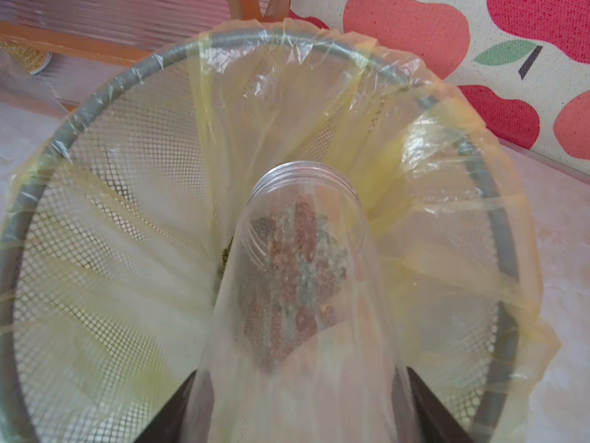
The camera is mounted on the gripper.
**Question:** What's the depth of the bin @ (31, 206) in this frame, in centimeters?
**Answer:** 14 centimeters

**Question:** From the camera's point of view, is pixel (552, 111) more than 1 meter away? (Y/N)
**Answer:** N

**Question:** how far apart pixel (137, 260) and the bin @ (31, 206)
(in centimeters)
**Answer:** 7 centimeters

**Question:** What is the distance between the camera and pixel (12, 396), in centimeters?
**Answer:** 11 centimeters

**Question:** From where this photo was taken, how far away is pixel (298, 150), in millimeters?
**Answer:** 214 millimeters

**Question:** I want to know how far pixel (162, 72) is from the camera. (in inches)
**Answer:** 6 inches

